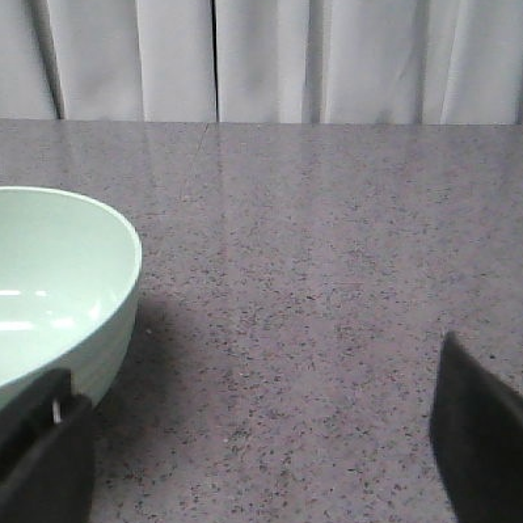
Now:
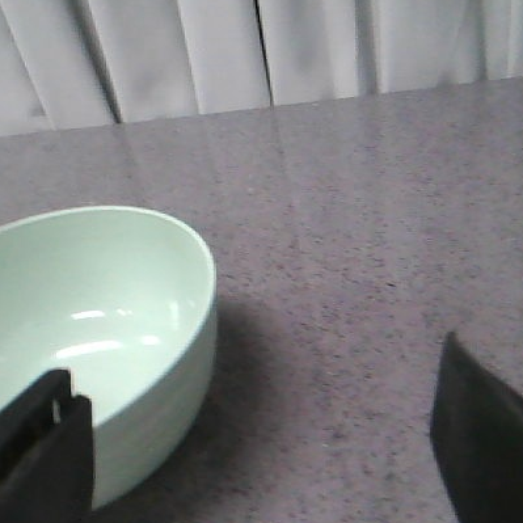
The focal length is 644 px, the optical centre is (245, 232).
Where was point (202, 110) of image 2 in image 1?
[147, 117]
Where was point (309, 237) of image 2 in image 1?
[237, 247]
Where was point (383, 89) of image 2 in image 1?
[325, 120]
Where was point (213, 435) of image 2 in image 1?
[115, 423]
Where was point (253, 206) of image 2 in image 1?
[186, 212]
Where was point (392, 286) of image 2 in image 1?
[311, 299]
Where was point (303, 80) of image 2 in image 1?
[250, 102]
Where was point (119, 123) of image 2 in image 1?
[61, 119]
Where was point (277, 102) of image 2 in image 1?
[222, 119]
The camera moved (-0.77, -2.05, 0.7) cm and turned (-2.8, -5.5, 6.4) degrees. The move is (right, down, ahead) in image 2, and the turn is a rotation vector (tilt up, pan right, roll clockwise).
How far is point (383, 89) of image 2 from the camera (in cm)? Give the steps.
Same point in image 1: (325, 120)
Lens distortion: small
Without the rotation = (325, 120) rotated by (2.8, 5.5, -6.4) degrees = (375, 73)
Disparity in y = 73 − 89 = -16 px
Pixels from centre = 73 − 232 = -159 px
Depth = (focal length × move down − pixels from centre × move ahead) ÷ disparity = (644 × (-2.05) − (-159) × 0.7) ÷ (-16) = (-1320.2 − (-111.3)) ÷ (-16) = -1208.9 ÷ (-16) = 75.6 cm
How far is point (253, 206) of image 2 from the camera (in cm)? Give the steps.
Same point in image 1: (186, 212)
Lens distortion: small
Without the rotation = (186, 212) rotated by (2.8, 5.5, -6.4) degrees = (244, 184)
Disparity in y = 184 − 206 = -22 px
Pixels from centre = 184 − 232 = -48 px
Depth = (focal length × move down − pixels from centre × move ahead) ÷ disparity = (644 × (-2.05) − (-48) × 0.7) ÷ (-22) = (-1320.2 − (-33.6)) ÷ (-22) = -1286.6 ÷ (-22) = 58.5 cm
